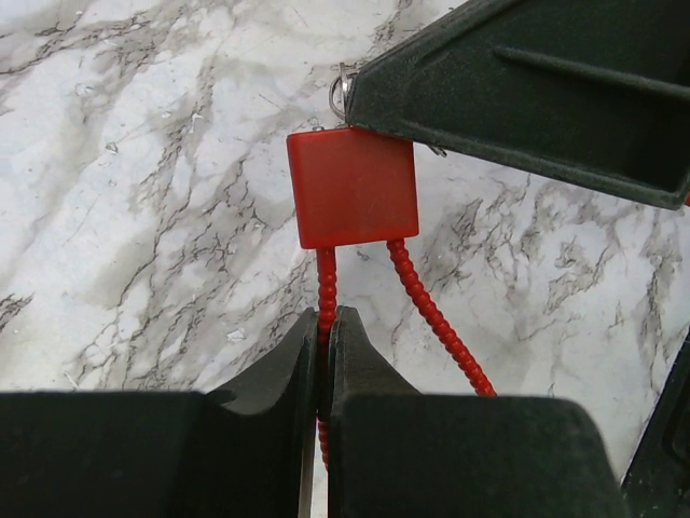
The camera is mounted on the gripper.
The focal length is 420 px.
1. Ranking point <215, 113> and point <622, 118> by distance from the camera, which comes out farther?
point <215, 113>
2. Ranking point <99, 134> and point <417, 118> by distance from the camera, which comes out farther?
point <99, 134>
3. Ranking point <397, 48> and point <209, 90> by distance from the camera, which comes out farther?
point <209, 90>
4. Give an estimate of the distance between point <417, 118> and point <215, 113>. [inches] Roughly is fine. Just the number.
9
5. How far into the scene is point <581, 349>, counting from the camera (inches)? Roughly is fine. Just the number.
13
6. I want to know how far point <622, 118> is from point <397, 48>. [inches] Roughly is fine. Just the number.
2
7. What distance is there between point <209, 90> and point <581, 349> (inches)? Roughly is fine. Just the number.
13
